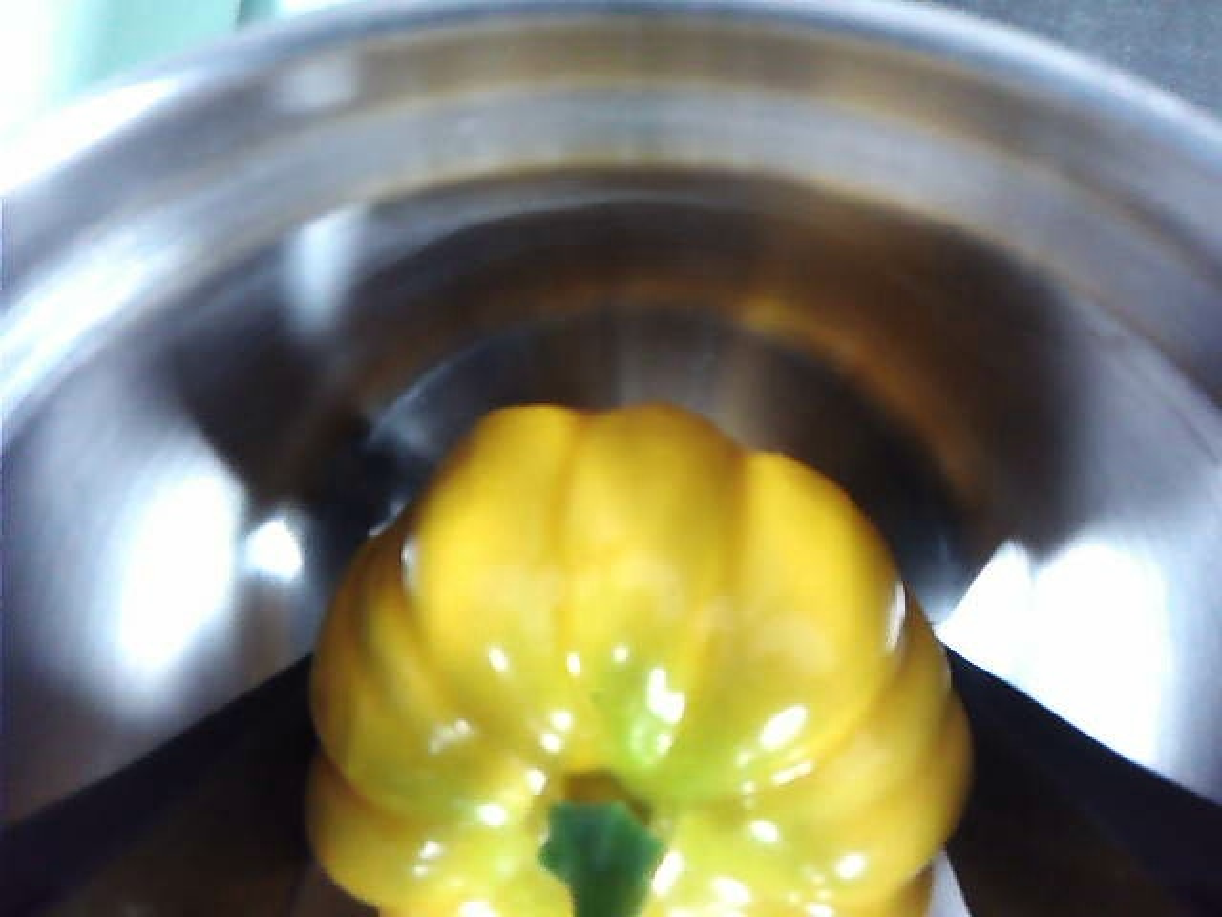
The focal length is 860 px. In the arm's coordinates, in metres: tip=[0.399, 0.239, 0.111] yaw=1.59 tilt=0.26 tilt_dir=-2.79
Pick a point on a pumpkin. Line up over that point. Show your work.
Pumpkin: pixel (642, 671)
Where the gripper would land: (633, 662)
Error right in the image ≈ 0.004 m
Error up in the image ≈ 0.018 m
Image right, in the arm's axes = (cos(yaw), sin(yaw)) = (cos(1.59), sin(1.59)) = (-0.019, 1.000)
Image up, in the arm's axes = (-sin(yaw), cos(yaw)) = (-1.000, -0.019)
Move = error right * image right + error up * image up = 0.004 * (-0.019, 1.000) + 0.018 * (-1.000, -0.019) = (-0.018, 0.004) m
Goal = tip + move = (0.399, 0.239) + (-0.018, 0.004) = (0.381, 0.243) m
Length of the move = sqrt((-0.018)^2 + 0.004^2) = 0.018 m
Lined up to begin with (within 0.02 m)? 0.018 < 0.02, so yes
